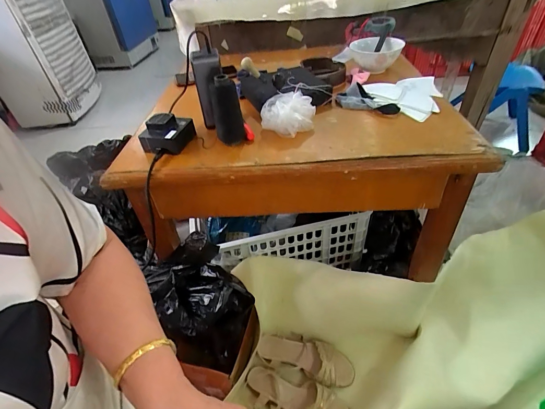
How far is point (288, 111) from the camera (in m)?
0.532
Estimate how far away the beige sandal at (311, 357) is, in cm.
78.0
